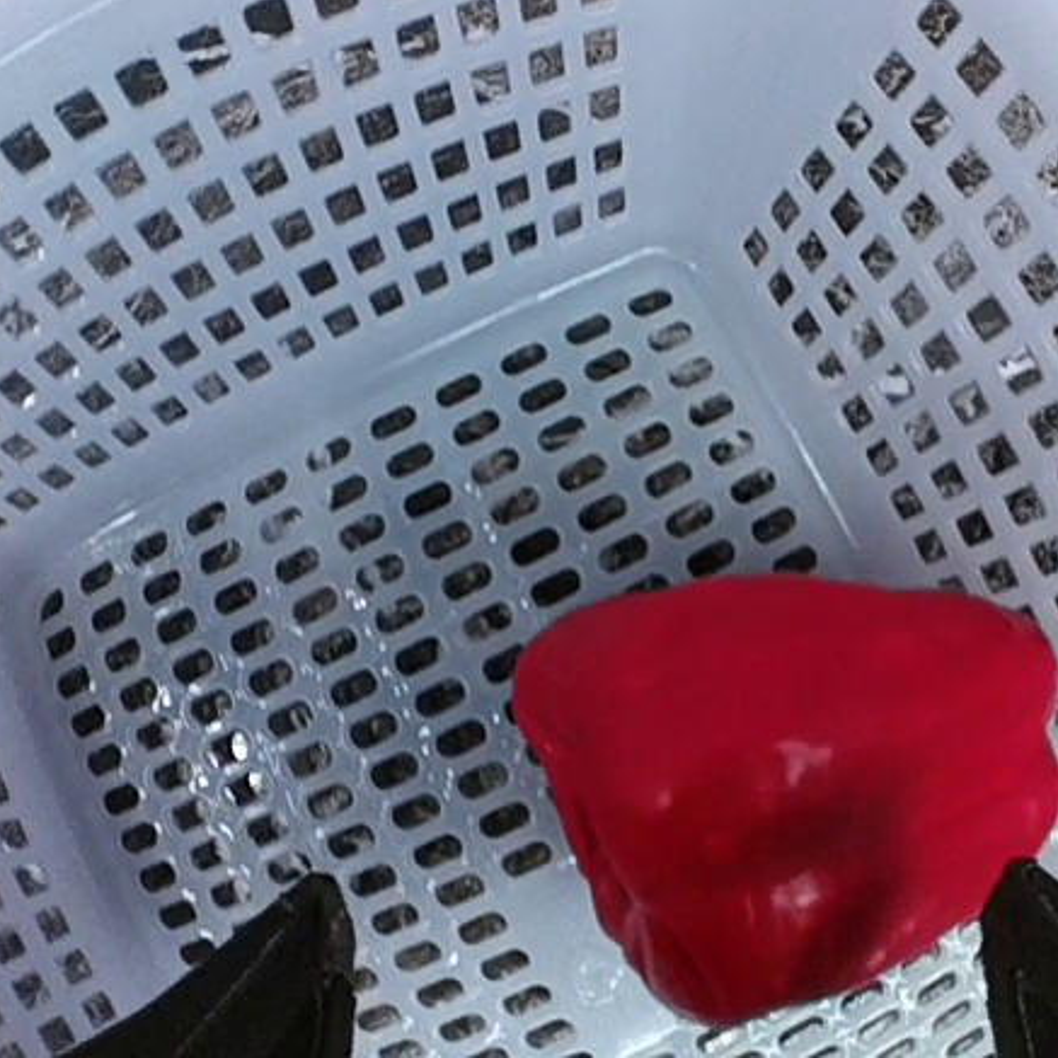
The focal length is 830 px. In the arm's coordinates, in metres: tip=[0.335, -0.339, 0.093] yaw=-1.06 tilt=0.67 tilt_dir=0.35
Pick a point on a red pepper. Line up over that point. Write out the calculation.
Red pepper: at (805, 768)
Spot straight below the gripper: (667, 909)
Error right in the image ≈ 0.018 m
Error up in the image ≈ 0.018 m
Image right, in the arm's axes = (cos(yaw), sin(yaw)) = (cos(-1.06), sin(-1.06)) = (0.489, -0.872)
Image up, in the arm's axes = (-sin(yaw), cos(yaw)) = (0.872, 0.489)
Move = error right · image right + error up · image up = 0.018 · (0.489, -0.872) + 0.018 · (0.872, 0.489) = (0.024, -0.007) m
Goal = tip + move = (0.335, -0.339) + (0.024, -0.007) = (0.359, -0.346) m
Length of the move = √(0.024² + (-0.007)²) = 0.025 m
Lined up before moving (within 0.02 m)? 0.025 ≥ 0.02, so no
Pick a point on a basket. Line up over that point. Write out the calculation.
Basket: at (407, 282)
Spot straight below the gripper: (667, 909)
Error right in the image ≈ -0.045 m
Error up in the image ≈ 0.108 m
Image right, in the arm's axes = (cos(yaw), sin(yaw)) = (cos(-1.06), sin(-1.06)) = (0.489, -0.872)
Image up, in the arm's axes = (-sin(yaw), cos(yaw)) = (0.872, 0.489)
Move = error right · image right + error up · image up = -0.045 · (0.489, -0.872) + 0.108 · (0.872, 0.489) = (0.072, 0.092) m
Goal = tip + move = (0.335, -0.339) + (0.072, 0.092) = (0.407, -0.247) m
Length of the move = √(0.072² + 0.092²) = 0.117 m
Lined up before moving (within 0.02 m)? 0.117 ≥ 0.02, so no
